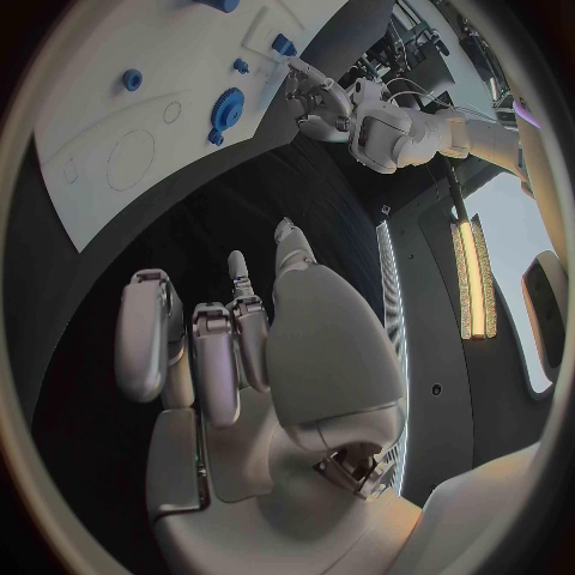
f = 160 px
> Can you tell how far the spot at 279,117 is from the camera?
The depth is 36.7 centimeters.
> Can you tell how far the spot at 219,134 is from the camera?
The depth is 20.4 centimeters.
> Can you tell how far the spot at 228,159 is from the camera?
The depth is 33.0 centimeters.
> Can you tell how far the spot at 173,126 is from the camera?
The depth is 12.9 centimeters.
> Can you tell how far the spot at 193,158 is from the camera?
The depth is 21.1 centimeters.
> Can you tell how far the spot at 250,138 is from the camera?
The depth is 33.8 centimeters.
